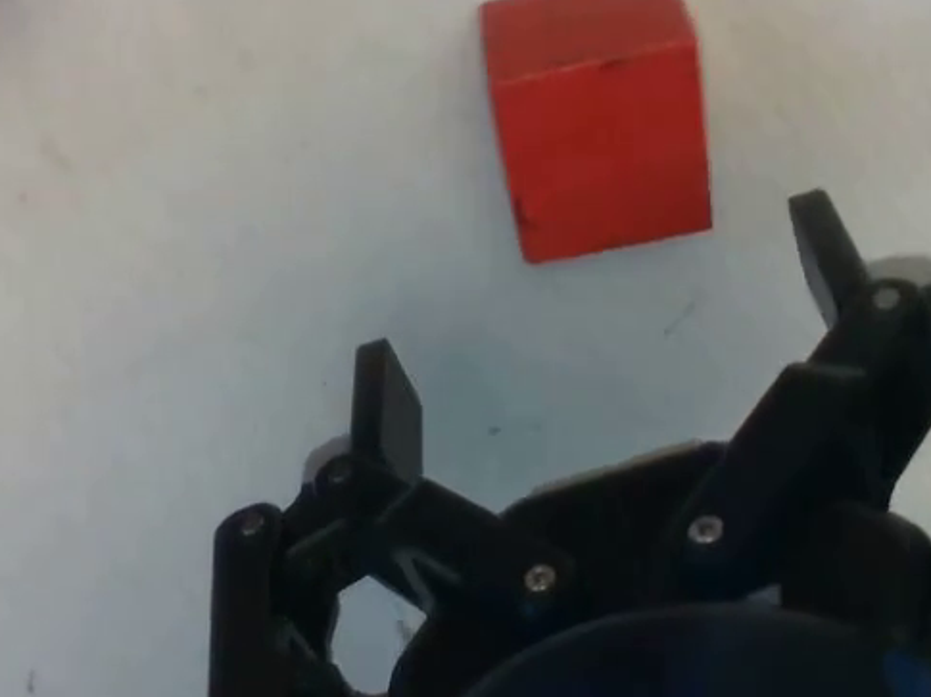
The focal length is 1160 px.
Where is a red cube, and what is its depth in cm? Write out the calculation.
Pixel: (599, 116)
Edge pixels: (496, 134), (703, 93)
Span in pixels = √((703 - 496)² + (134 - 93)²) = 211 px
Physical span ≈ 4.7 cm
Depth = focal length · physical span / span in pixels = 1160 · 4.7 / 211 = 25.8 cm
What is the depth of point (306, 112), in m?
0.317
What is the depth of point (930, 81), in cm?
31.6
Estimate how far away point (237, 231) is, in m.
0.341
